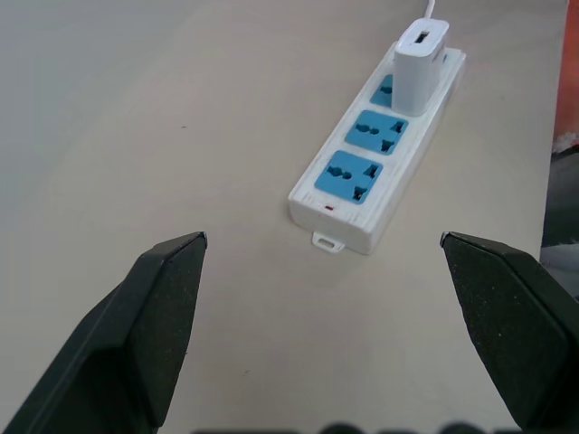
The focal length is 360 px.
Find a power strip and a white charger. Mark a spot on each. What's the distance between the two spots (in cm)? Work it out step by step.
Power strip: at (380, 158), depth ≈ 23.4 cm
White charger: at (418, 63), depth ≈ 21.4 cm
Offset in the image plane ≈ 5.7 cm
Depth offset = 23.4 - 21.4 = 2.0 cm
Straight-line distance = sqrt(offset in the image plane^2 + depth offset^2) = sqrt(5.7^2 + 2.0^2) = 6.0 cm
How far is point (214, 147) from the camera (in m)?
0.305
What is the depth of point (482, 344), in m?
0.083
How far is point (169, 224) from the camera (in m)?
0.270
